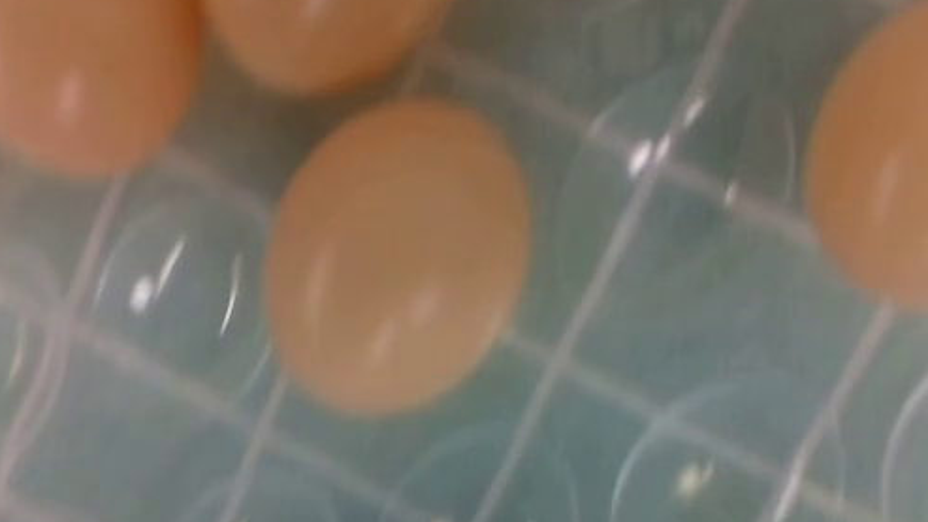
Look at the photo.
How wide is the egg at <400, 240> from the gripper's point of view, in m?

0.042 meters.

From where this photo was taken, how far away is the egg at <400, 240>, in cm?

18.3 centimeters.

